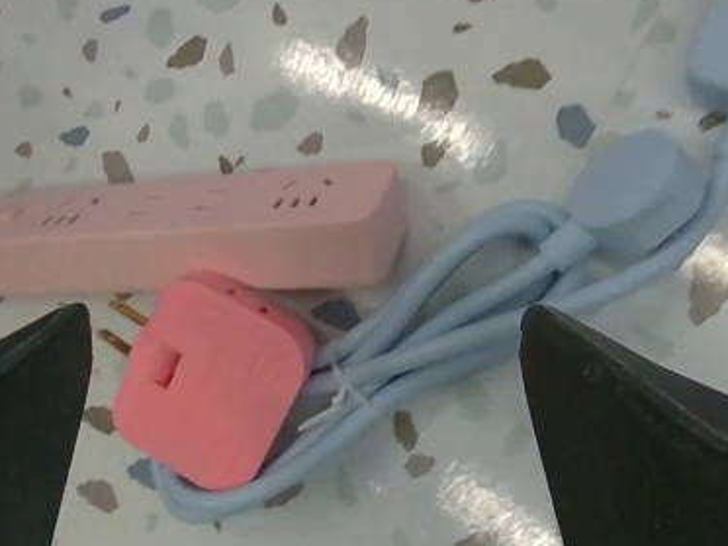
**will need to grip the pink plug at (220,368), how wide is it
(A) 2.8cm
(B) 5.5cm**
B

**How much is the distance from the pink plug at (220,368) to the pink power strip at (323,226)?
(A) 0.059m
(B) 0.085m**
A

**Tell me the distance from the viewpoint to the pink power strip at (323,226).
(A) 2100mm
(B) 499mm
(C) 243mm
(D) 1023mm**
C

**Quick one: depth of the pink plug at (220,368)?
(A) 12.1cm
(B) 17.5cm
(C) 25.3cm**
C

